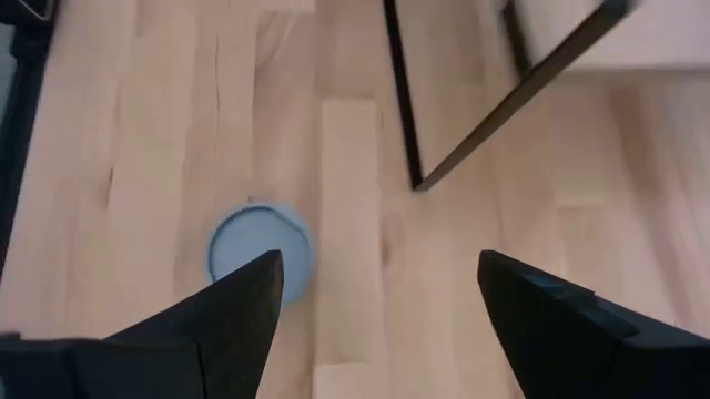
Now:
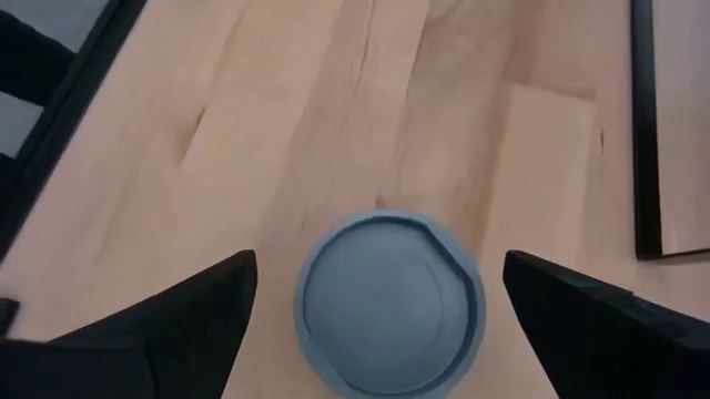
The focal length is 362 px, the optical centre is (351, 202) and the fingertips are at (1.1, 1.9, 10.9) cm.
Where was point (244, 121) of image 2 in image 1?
[144, 169]
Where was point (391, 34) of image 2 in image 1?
[233, 82]
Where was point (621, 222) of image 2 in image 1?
[400, 171]
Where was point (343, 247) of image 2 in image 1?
[228, 231]
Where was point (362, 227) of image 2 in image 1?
[237, 217]
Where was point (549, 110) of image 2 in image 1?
[347, 111]
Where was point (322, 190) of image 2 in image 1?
[210, 199]
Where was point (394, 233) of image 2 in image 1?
[257, 216]
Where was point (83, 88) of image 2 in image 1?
[12, 173]
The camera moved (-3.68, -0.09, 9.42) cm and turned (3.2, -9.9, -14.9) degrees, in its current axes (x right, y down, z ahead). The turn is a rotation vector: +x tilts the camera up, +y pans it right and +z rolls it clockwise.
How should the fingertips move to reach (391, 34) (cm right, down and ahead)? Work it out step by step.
Match in image 1: (233, 82)
Lens distortion: small
Without the rotation = (233, 82) rotated by (-3.2, 9.9, 14.9) degrees = (330, 90)
Shift in x = 330 − 391 = -61 px
Pixels from centre = 330 − 351 = -21 px
Depth = (focal length × move right − pixels from centre × move ahead) ÷ shift = (362 × (-3.68) − (-21) × 9.42) ÷ (-61) = (-1332.16 − (-197.82)) ÷ (-61) = -1134.34 ÷ (-61) = 18.6 cm
Right of the camera = (x − centre x) × depth ÷ focal length = (391 − 351) × 18.6 ÷ 362 = 2.1 cm
Down from the camera = (y − centre y) × depth ÷ focal length = (34 − 202) × 18.6 ÷ 362 = -8.6 cm
Offset = (right, down, depth) − fingertips = (2.1, -8.6, 18.6) − (1.1, 1.9, 10.9) = (1.0, -10.5, 7.7) cm
Is that point where the fingertips would close? no
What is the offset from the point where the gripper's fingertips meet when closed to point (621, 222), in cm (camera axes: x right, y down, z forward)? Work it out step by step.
Match in image 1: (400, 171)
Lens distortion: small
Without the rotation = (400, 171) rotated by (-3.2, 9.9, 14.9) degrees = (469, 213)
Shift in x = 469 − 621 = -152 px
Pixels from centre = 469 − 351 = 118 px
Depth = (focal length × move right − pixels from centre × move ahead) ÷ shift = (362 × (-3.68) − 118 × 9.42) ÷ (-152) = (-1332.16 − 1111.56) ÷ (-152) = -2443.72 ÷ (-152) = 16.1 cm
Right of the camera ≈ 12.2 cm
Down from the camera ≈ 0.9 cm
Offset = (right, down, depth) − fingertips = (12.2, 0.9, 16.1) − (1.1, 1.9, 10.9) = (11.1, -1.0, 5.2) cm
Is that point where the fingertips would close? no
